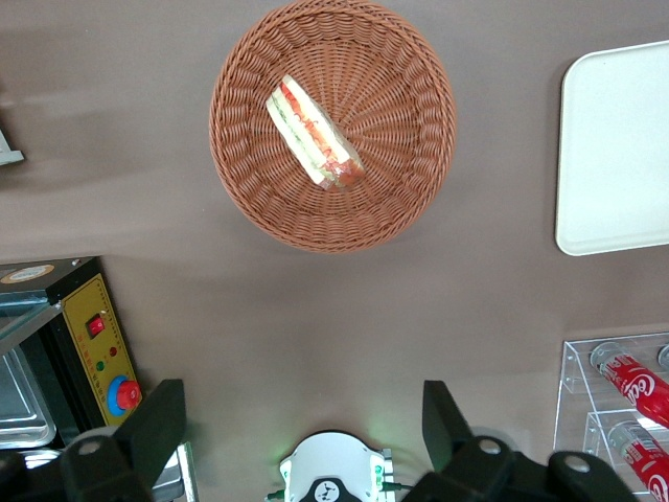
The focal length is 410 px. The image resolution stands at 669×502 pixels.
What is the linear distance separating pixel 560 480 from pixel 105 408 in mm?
640

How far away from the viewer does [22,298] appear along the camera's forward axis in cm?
49.1

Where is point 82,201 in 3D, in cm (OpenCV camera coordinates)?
(-36.1, -7.8, 57.0)

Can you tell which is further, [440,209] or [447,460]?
[440,209]

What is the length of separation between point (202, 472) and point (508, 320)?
24.13 inches

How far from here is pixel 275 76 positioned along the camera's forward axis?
0.496 metres

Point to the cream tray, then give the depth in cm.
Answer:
(617,146), 53.2 cm

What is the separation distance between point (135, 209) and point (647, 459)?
0.779 metres

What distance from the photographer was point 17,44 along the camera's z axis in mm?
500

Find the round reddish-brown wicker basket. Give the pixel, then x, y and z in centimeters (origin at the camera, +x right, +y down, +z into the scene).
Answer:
[397, 178], at (8.0, -10.3, 53.7)

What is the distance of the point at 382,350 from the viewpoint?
2.135 feet

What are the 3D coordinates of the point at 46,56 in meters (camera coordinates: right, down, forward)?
(-0.363, -0.249, 0.504)

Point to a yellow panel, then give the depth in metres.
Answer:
(99,335), 0.578 metres

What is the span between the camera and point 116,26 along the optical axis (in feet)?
1.610

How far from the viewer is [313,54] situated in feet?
1.600

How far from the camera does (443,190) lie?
0.556m

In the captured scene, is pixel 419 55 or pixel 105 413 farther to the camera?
pixel 105 413

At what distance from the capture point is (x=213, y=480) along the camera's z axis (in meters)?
0.759

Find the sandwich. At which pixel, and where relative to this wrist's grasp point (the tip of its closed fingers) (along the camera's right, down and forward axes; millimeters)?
(315, 137), offset (-12, -180, 270)

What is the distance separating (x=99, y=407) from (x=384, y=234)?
1.523 ft

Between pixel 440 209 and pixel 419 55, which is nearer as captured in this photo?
pixel 419 55
